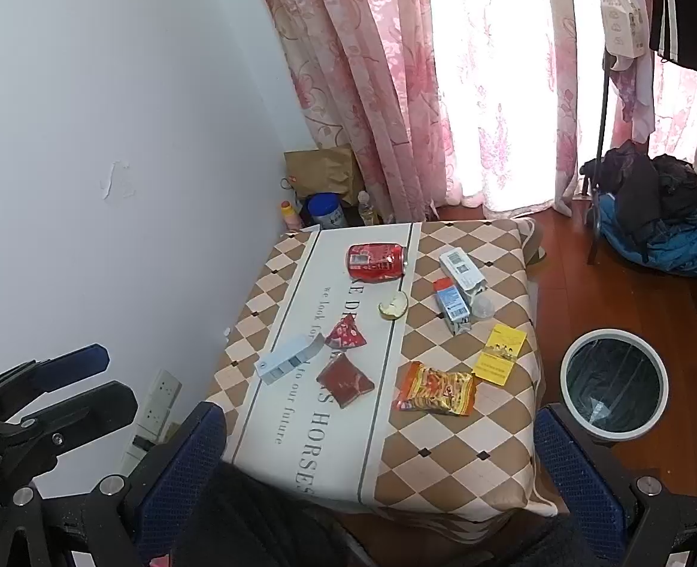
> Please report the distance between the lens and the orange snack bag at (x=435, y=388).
The camera is separated from the orange snack bag at (x=435, y=388) by 0.506m.
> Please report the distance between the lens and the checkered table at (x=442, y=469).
The camera is separated from the checkered table at (x=442, y=469) by 0.435m.
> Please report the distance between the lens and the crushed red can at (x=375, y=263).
The camera is separated from the crushed red can at (x=375, y=263) by 0.663m.
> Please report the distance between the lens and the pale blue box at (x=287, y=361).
The camera is separated from the pale blue box at (x=287, y=361) by 0.602m.
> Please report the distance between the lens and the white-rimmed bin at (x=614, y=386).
The camera is separated from the white-rimmed bin at (x=614, y=386) by 0.687m.
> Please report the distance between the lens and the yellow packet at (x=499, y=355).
The camera is separated from the yellow packet at (x=499, y=355) by 0.509m.
